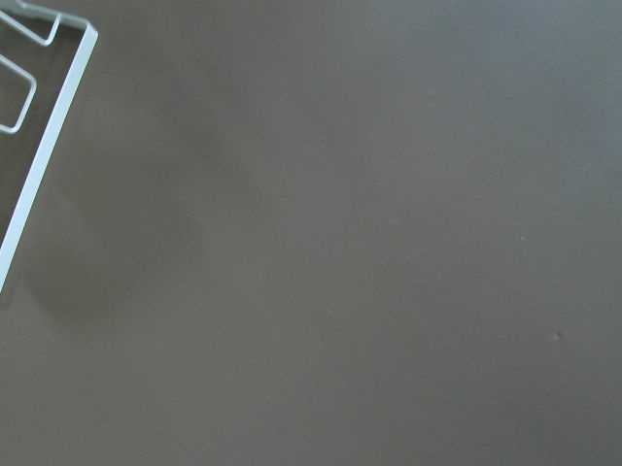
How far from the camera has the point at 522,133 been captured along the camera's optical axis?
0.337 metres

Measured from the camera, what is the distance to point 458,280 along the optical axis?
31.6 centimetres

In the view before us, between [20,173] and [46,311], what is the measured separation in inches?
4.18

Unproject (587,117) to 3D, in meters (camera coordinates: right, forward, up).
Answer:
(0.208, 0.340, 0.089)

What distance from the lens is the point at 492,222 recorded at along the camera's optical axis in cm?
32.3

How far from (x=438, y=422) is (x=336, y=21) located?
1.014 ft

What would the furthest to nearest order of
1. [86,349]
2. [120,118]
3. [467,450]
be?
[120,118] > [86,349] > [467,450]

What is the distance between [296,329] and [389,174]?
131mm

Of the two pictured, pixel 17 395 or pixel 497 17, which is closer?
pixel 17 395

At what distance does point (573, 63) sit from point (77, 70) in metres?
0.387

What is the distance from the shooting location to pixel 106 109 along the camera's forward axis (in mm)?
353

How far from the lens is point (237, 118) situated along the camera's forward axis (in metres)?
0.348

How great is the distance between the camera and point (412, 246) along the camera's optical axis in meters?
0.322

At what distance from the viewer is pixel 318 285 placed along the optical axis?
31.8 centimetres

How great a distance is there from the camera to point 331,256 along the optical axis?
12.70 inches

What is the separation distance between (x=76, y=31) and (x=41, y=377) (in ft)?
0.870

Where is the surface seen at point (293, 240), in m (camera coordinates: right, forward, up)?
(-0.013, 0.326, -0.003)

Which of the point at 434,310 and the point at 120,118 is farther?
the point at 120,118

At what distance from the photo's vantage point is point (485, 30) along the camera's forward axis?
35.6 cm

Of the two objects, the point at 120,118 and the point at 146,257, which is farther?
the point at 120,118

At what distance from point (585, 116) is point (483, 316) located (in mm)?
174

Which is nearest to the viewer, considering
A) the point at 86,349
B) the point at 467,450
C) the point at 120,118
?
the point at 467,450

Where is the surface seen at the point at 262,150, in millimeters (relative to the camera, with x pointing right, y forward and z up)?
(-37, 342, 64)
